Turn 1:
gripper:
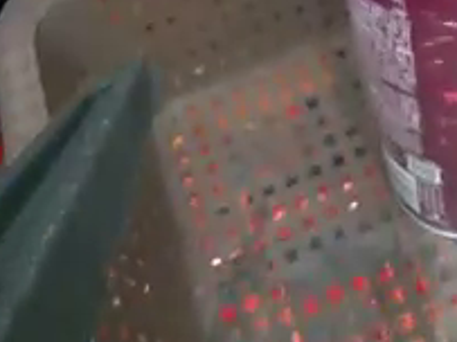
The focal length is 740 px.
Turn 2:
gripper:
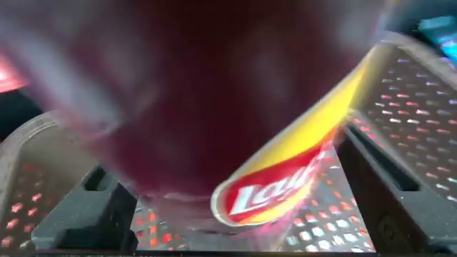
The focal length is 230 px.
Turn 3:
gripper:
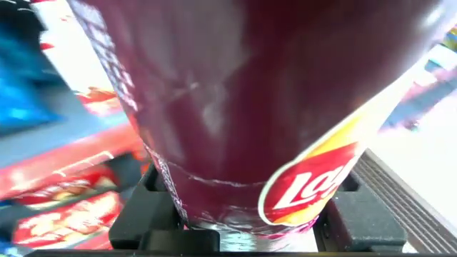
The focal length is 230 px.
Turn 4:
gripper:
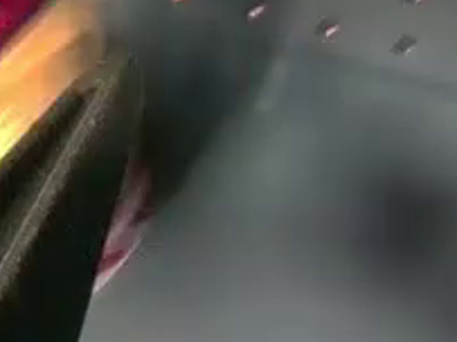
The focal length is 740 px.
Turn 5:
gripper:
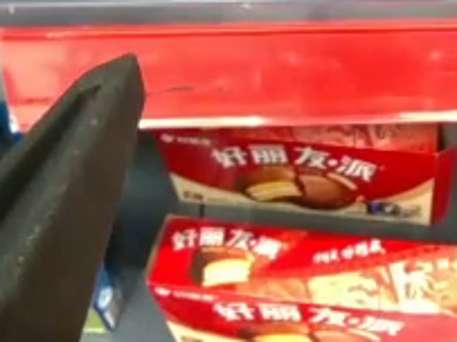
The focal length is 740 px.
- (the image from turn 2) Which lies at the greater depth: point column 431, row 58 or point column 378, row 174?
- point column 431, row 58
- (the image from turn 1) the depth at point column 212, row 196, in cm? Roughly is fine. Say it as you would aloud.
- thirty-six centimetres
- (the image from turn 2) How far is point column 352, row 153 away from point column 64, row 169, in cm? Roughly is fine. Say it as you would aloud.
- twenty-three centimetres
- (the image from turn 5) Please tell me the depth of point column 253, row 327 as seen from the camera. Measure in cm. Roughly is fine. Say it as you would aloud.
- fifty-nine centimetres
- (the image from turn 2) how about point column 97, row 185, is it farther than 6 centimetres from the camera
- yes
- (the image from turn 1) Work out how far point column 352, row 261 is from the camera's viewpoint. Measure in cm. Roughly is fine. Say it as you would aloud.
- thirty-three centimetres
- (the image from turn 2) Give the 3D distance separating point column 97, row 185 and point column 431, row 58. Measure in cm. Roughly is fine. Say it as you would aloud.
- twenty-eight centimetres
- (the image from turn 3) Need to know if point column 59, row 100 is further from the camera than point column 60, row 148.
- yes
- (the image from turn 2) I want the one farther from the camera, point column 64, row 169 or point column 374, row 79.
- point column 374, row 79
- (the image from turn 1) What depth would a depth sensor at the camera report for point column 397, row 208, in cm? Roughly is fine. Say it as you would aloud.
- thirty-three centimetres
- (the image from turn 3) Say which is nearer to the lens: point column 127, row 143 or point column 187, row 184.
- point column 187, row 184
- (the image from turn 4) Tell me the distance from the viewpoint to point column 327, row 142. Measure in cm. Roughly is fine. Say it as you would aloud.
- twenty-one centimetres
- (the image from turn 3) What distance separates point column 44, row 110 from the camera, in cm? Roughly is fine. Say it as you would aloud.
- forty centimetres
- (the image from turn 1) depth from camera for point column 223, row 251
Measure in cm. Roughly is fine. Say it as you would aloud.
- thirty-five centimetres
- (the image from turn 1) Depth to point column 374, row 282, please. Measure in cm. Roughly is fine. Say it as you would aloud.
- thirty-two centimetres
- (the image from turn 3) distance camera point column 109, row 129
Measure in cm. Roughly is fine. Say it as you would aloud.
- forty centimetres
